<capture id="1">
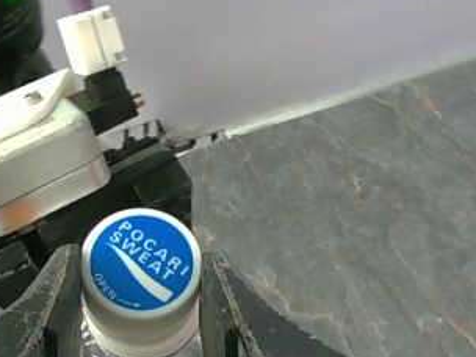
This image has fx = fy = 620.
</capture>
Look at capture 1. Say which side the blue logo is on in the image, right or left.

Left.

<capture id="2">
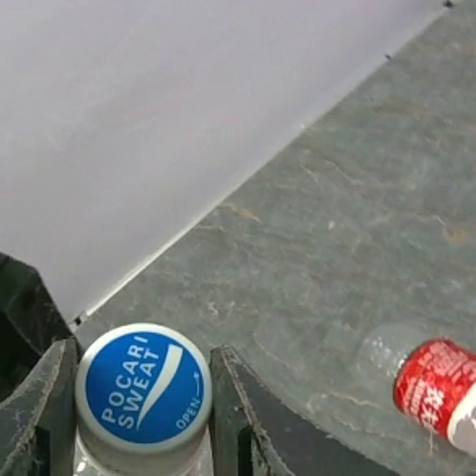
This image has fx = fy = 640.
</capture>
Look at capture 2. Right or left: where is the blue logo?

Left.

